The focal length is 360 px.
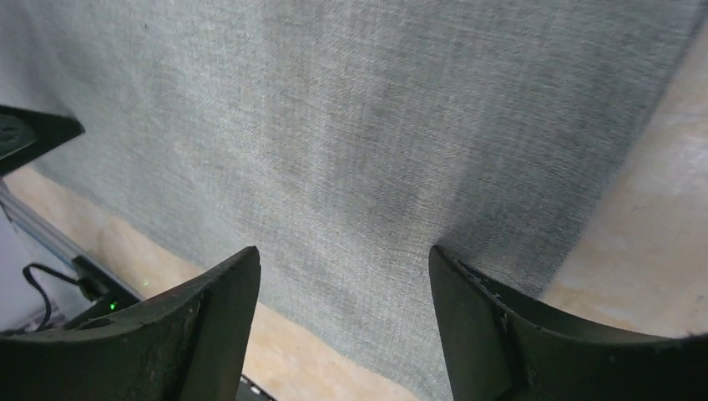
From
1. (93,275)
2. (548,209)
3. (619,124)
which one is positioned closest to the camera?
(619,124)

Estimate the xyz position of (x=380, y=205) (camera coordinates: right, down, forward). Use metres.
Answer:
(0.011, 0.001, 0.154)

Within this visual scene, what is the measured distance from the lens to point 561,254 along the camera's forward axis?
12.3 centimetres

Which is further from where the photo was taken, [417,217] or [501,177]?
[417,217]

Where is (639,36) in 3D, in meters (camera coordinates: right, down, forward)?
(0.069, -0.041, 0.087)

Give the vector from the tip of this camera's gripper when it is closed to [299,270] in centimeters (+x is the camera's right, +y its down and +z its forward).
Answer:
(-2.8, 1.8, 5.8)

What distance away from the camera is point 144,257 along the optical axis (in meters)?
0.34

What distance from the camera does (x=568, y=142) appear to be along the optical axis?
0.11m

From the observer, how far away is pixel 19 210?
49.7 cm

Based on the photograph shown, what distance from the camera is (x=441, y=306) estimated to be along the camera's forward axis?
13.0 cm

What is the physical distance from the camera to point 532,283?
135mm

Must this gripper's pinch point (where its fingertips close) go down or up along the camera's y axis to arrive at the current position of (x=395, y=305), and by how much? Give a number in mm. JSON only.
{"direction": "down", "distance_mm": 30}

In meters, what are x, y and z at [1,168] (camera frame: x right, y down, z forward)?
(-0.248, -0.024, 0.250)

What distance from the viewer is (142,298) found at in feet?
1.30

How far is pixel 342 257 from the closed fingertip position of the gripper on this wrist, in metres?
0.04

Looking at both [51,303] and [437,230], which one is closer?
[437,230]

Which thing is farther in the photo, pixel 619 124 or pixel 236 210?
pixel 236 210

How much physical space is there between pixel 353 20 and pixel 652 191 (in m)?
0.10

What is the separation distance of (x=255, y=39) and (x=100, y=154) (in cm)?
20.8

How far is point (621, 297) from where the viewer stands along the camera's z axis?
11.9 cm

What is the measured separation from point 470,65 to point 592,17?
1.26 inches

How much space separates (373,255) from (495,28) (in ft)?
0.35

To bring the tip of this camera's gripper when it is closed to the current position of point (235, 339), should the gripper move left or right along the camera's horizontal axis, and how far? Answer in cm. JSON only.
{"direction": "left", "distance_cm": 3.4}

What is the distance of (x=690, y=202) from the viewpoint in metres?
0.10

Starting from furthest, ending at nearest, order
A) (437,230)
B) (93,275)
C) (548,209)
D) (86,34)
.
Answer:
(93,275), (86,34), (437,230), (548,209)

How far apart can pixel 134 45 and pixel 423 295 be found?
0.20 meters

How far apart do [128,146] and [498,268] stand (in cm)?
24.8
